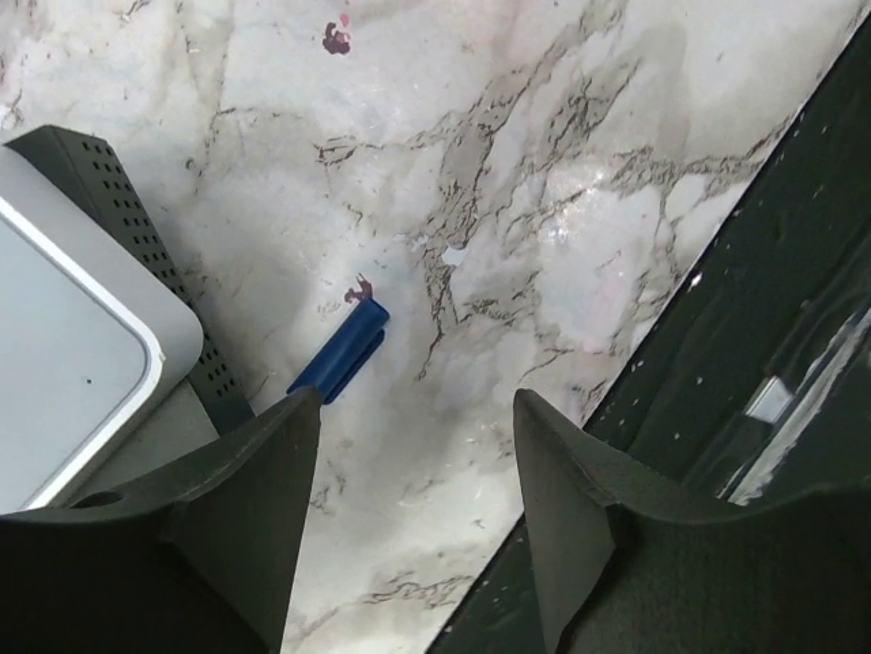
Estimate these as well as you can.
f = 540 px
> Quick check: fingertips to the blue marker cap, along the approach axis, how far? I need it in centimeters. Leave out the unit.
2.5
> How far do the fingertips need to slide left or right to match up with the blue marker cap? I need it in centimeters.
left by 2.9
